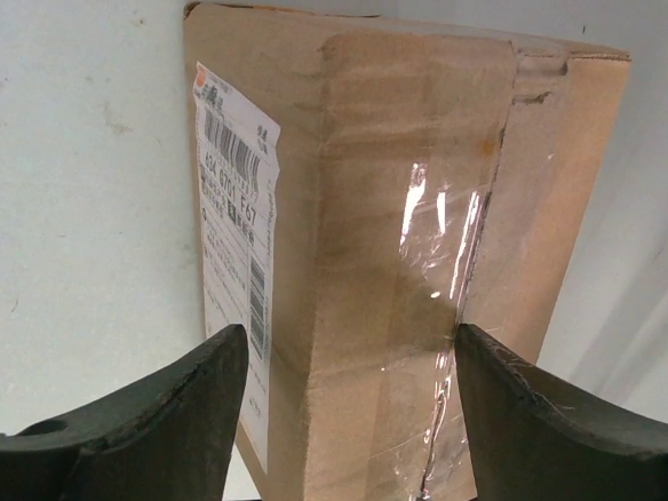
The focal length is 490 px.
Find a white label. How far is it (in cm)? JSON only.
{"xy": [238, 132], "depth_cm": 13.9}
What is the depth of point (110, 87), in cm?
17.9
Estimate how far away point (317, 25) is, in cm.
10.2
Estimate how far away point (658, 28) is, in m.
0.30
